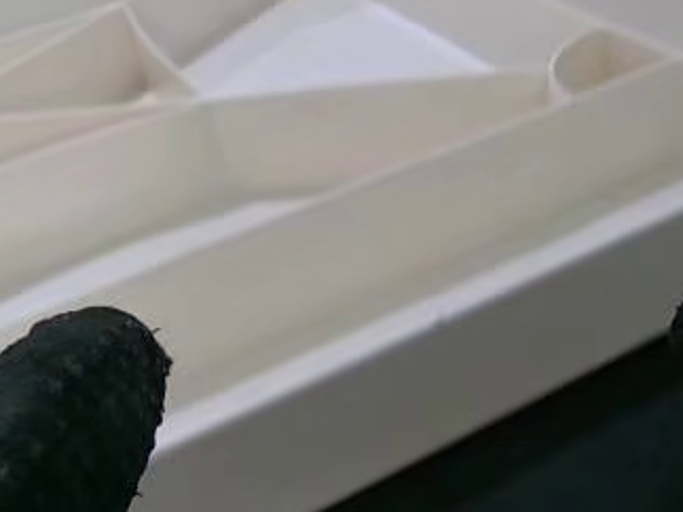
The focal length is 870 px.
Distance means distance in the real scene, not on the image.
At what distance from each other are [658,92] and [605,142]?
0.019 metres

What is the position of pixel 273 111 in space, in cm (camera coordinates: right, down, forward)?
(-1.8, -3.8, 22.2)

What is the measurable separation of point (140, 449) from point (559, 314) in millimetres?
84

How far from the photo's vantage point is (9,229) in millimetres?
213

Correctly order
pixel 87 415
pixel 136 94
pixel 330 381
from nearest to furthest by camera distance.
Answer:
pixel 87 415 < pixel 330 381 < pixel 136 94

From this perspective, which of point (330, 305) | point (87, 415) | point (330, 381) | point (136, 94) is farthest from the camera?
point (136, 94)

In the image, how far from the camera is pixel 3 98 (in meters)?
0.270

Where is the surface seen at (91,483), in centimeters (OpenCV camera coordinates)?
(-2.3, 2.1, 7.7)

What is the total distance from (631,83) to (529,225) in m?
0.041

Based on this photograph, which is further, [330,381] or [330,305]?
[330,305]

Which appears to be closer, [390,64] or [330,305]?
[330,305]

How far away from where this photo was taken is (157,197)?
224 millimetres

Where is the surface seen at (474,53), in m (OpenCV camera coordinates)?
(0.046, -0.069, 0.289)

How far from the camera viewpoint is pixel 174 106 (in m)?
0.220

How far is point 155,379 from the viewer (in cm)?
9.8

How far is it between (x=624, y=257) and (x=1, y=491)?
4.57 inches

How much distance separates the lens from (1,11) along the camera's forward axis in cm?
32.0

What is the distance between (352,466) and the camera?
5.70 inches

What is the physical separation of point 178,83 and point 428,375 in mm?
164

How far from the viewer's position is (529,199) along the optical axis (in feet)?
0.638

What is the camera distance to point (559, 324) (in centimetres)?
15.0

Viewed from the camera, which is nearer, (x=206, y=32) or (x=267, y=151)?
(x=267, y=151)

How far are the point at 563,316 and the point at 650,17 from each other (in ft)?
0.459
